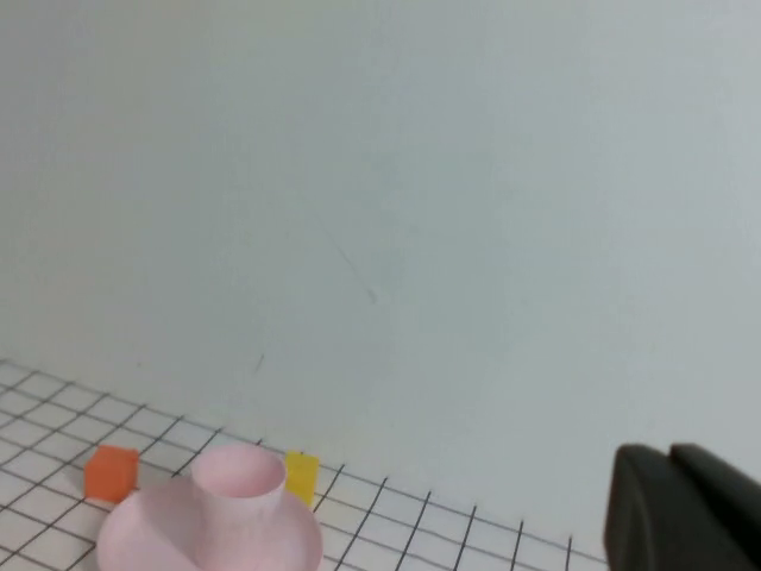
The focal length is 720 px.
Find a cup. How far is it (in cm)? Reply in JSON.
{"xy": [240, 482], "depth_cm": 59.2}
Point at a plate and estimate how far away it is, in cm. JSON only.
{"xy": [149, 538], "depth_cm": 59.5}
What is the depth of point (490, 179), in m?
0.592
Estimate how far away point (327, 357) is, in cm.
70.6
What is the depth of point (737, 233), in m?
0.552
